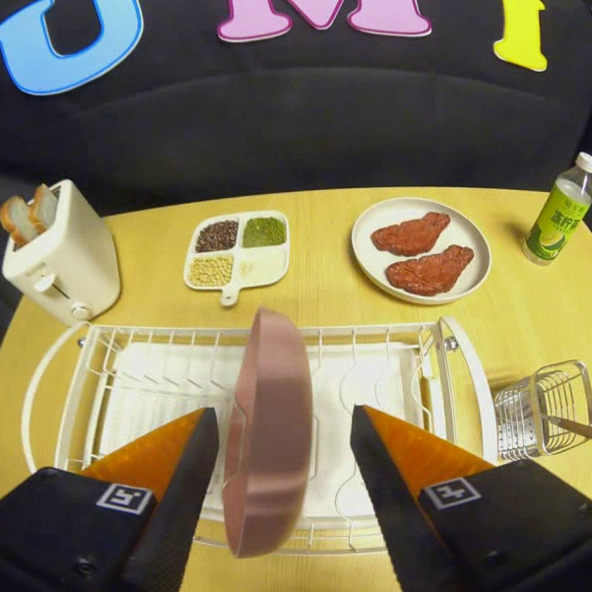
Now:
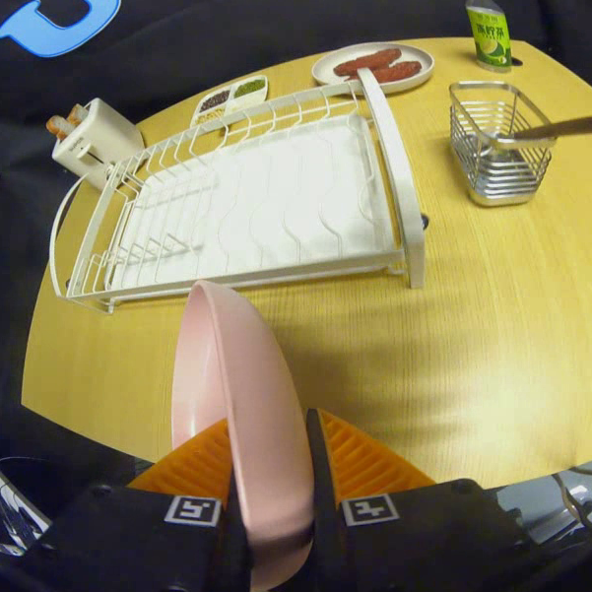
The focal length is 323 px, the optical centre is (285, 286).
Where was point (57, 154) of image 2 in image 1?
[10, 274]
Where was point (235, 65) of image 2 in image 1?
[248, 178]
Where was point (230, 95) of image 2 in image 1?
[239, 234]
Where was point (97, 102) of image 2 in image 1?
[68, 190]
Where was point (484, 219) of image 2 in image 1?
hidden
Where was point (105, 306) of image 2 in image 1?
hidden
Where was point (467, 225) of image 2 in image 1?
hidden
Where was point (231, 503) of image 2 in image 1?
on the gripper
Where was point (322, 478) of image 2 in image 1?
on the gripper
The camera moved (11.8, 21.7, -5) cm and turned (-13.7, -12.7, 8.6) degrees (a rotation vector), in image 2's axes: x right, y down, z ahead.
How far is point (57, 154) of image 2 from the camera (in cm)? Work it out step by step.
Same point in image 1: (10, 274)
Lens distortion: too large to triangulate
Depth ≈ 41.1 cm
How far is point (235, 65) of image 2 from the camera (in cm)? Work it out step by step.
Same point in image 1: (248, 178)
Lens distortion: too large to triangulate
Depth ≈ 56.3 cm
